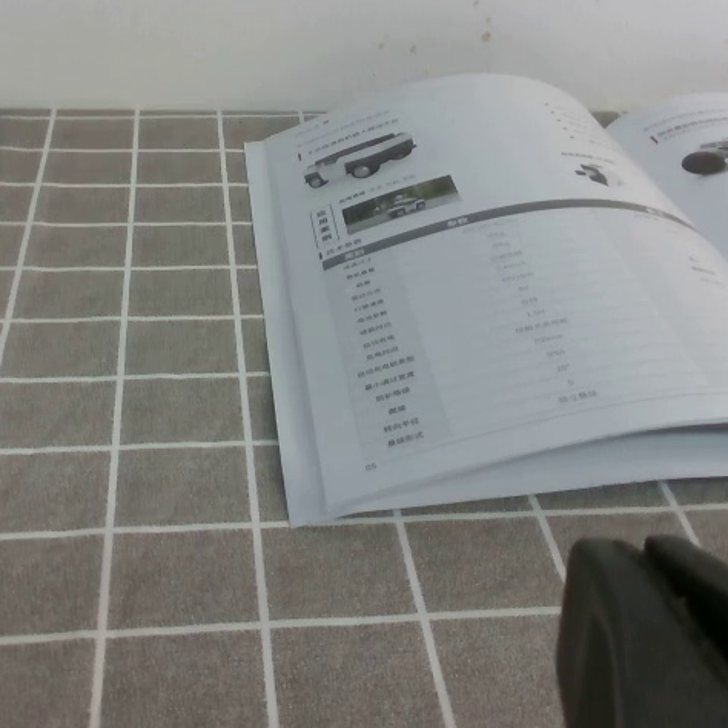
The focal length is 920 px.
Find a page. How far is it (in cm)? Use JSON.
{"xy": [506, 298], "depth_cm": 38.1}
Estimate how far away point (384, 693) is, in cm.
27.3
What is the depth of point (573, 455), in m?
0.334
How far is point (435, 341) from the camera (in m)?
0.373
